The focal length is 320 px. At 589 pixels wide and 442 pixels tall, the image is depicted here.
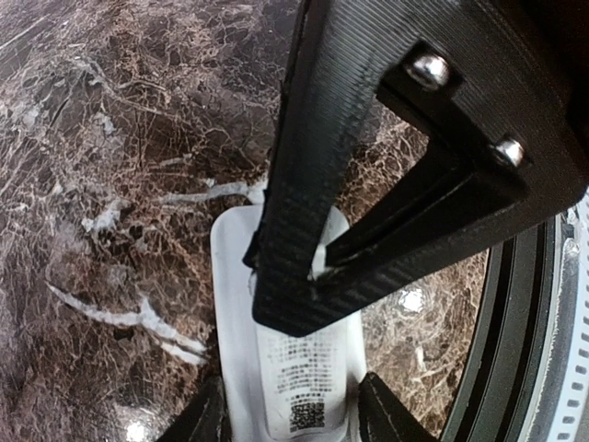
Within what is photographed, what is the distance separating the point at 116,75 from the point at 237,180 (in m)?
0.090

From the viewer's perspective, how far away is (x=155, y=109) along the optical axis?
0.132 m

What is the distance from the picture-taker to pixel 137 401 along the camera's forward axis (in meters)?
0.097

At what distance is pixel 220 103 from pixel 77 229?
84mm

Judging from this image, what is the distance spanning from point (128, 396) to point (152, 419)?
12 millimetres

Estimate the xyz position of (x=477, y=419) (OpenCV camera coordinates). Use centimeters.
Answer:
(9.1, 9.4, 11.1)

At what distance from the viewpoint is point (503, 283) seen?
0.134m

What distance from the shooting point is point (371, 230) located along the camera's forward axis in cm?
7.4

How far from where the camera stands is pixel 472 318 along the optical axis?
126 mm

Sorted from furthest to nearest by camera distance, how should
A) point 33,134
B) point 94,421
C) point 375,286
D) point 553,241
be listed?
point 553,241, point 33,134, point 94,421, point 375,286

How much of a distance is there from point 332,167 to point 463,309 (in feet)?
0.386

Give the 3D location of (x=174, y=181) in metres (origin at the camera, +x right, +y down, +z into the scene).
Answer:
(-0.046, -0.017, 0.123)

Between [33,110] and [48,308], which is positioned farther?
[33,110]

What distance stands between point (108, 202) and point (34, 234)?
0.039m

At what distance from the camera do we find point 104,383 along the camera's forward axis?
0.096m

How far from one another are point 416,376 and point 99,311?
13.0 centimetres

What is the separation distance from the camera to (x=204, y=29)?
15.1 centimetres

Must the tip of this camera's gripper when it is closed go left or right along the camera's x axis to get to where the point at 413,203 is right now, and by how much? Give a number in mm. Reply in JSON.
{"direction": "right", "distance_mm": 28}

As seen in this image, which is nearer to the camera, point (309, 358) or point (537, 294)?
point (309, 358)

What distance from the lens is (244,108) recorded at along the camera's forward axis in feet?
0.454

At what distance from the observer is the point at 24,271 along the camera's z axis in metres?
0.101

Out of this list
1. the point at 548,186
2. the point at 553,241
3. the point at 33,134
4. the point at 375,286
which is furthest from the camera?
the point at 553,241

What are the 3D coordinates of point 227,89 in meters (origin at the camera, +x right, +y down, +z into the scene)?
(-0.028, -0.063, 0.140)

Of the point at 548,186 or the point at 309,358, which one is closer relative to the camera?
the point at 548,186

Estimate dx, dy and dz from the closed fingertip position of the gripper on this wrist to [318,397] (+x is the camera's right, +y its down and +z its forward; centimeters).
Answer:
(0.7, -0.2, -0.8)

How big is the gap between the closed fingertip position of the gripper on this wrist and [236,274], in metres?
0.042

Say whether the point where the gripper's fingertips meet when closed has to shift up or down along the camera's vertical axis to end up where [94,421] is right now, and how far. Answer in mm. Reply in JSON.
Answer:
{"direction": "down", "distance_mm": 23}
